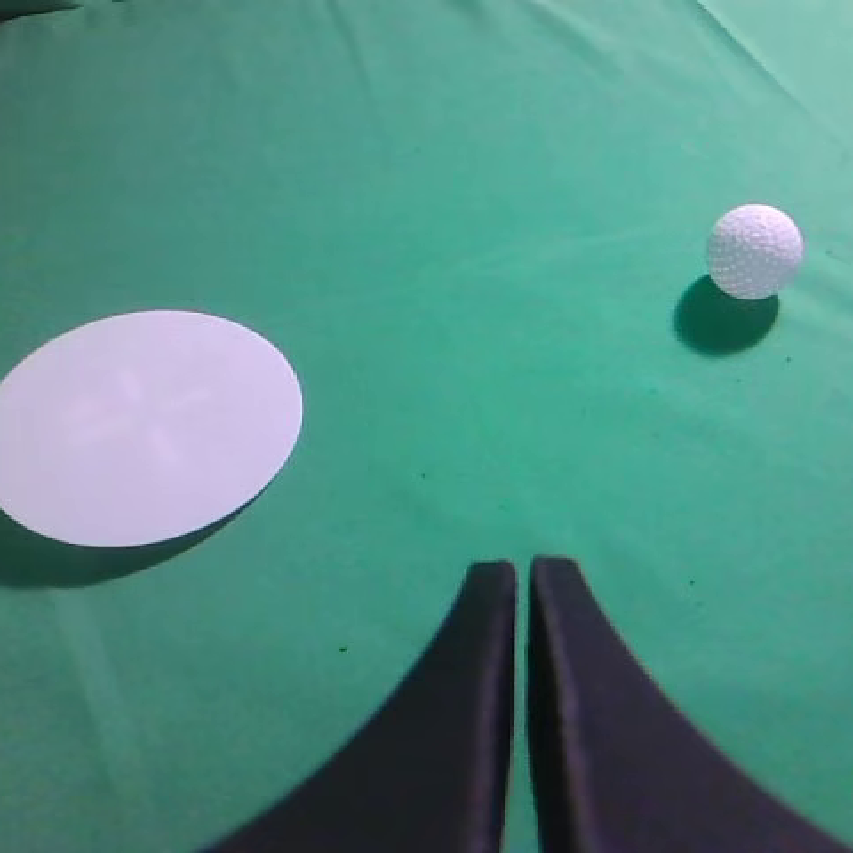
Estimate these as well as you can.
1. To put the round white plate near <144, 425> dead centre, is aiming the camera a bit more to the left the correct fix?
yes
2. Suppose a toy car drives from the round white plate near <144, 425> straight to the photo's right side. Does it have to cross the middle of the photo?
yes
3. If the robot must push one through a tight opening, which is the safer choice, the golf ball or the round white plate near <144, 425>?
the golf ball
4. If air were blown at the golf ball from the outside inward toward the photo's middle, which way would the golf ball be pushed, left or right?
left
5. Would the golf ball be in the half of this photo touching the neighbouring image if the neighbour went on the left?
no
